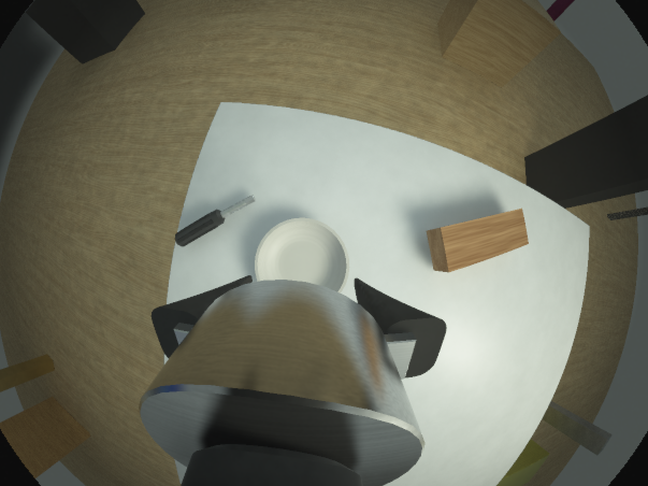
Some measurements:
true distance the point at column 426, row 126 to the screwdriver at column 209, row 223	110.9 cm
which nearer the point at column 544, row 258 vs the block at column 476, row 240	the block at column 476, row 240
depth of the bowl at column 303, row 254	23.9 cm
